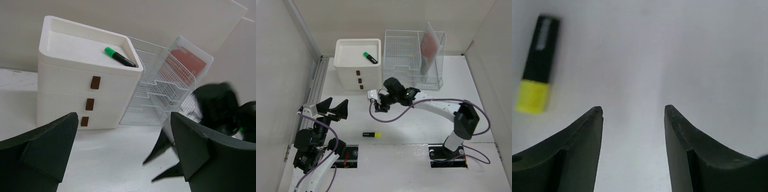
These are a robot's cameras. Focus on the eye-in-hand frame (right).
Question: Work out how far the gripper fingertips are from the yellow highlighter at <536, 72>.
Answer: About 15.5 cm

